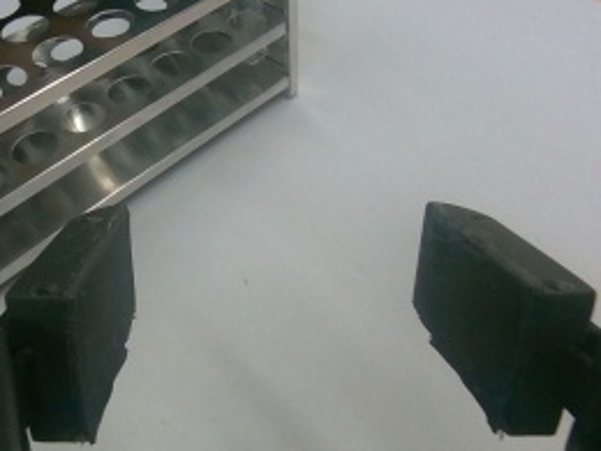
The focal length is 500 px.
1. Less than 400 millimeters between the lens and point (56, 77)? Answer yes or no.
Yes.
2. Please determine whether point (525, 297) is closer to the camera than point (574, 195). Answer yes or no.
Yes.
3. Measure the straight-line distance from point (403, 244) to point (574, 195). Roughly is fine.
My estimate is 81 millimeters.
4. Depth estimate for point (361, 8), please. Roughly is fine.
329 millimeters, roughly.
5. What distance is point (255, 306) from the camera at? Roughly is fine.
196 millimeters from the camera.
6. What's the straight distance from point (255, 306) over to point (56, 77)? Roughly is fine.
About 110 millimeters, straight-line.
